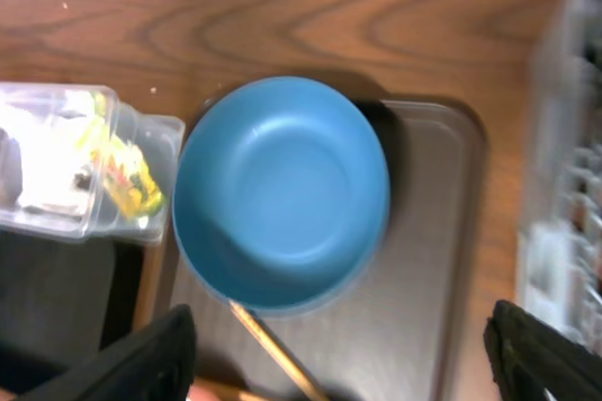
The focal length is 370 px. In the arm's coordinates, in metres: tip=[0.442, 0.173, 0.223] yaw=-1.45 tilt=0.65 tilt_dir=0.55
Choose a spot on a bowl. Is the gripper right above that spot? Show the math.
Bowl: at (282, 187)
Where the gripper would land: (418, 282)
Error right in the picture ≈ -0.128 m
Error up in the picture ≈ 0.089 m
Picture right, in the arm's axes = (cos(yaw), sin(yaw)) = (cos(-1.45), sin(-1.45)) = (0.121, -0.993)
Picture up, in the arm's axes = (-sin(yaw), cos(yaw)) = (0.993, 0.121)
Move = error right * picture right + error up * picture up = -0.128 * (0.121, -0.993) + 0.089 * (0.993, 0.121) = (0.073, 0.138) m
Target = tip + move = (0.442, 0.173) + (0.073, 0.138) = (0.515, 0.311) m
Distance to move = sqrt(0.073^2 + 0.138^2) = 0.156 m
Lined up (within 0.02 m)? 0.156 >= 0.02, so no
